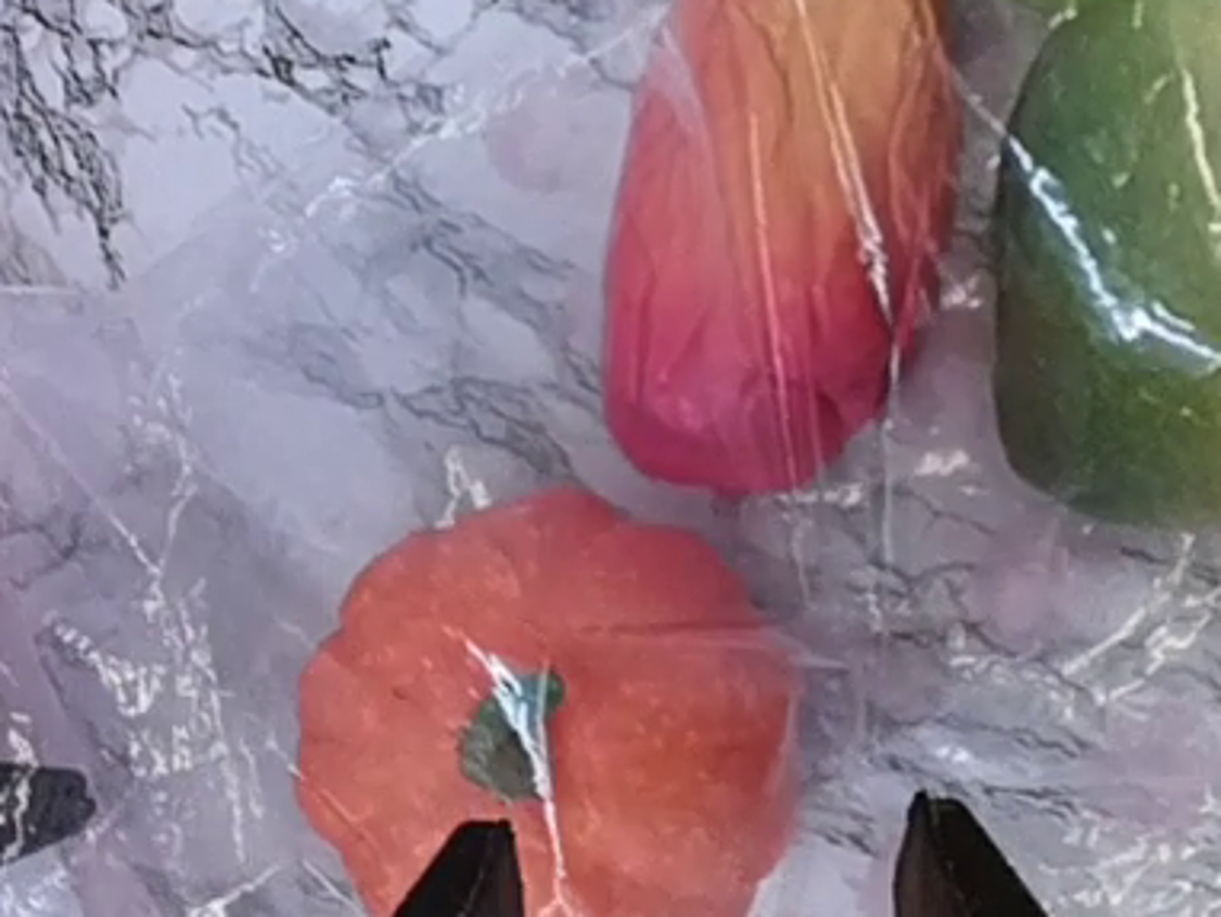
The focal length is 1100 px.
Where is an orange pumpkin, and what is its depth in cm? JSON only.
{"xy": [551, 666], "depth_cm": 14.1}
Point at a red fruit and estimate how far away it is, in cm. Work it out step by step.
Pixel: (791, 158)
Edge pixels: (629, 157), (952, 218)
Apparent size = √((952 - 629)² + (218 - 157)²) = 329 px
Physical size ≈ 5.0 cm
Depth = focal length · physical size / apparent size = 1100 · 5.0 / 329 = 16.7 cm
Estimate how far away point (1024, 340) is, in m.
0.14
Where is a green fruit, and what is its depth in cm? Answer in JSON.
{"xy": [1203, 212], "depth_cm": 12.0}
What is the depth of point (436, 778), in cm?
14.2
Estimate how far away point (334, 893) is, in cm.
19.6
